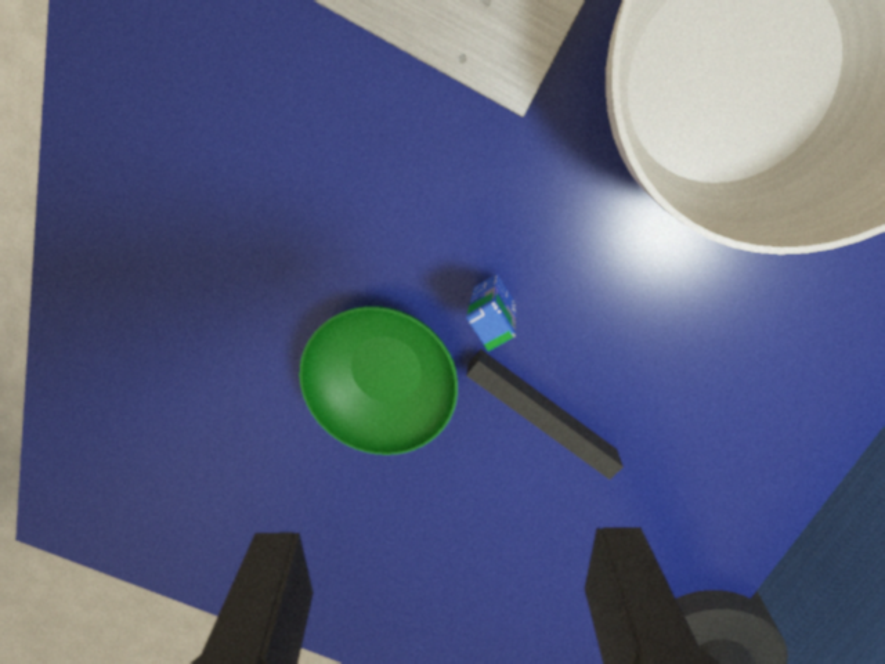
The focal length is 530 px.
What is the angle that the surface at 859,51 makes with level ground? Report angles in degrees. 66
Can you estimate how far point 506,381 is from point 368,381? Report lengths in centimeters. 9
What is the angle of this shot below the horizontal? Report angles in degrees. 69
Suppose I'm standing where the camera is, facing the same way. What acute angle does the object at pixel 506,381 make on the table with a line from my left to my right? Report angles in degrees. 36
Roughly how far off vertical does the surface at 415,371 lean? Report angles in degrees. 87
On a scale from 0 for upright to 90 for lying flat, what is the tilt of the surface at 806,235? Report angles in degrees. 4
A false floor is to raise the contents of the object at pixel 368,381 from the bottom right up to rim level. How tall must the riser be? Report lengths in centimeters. 2
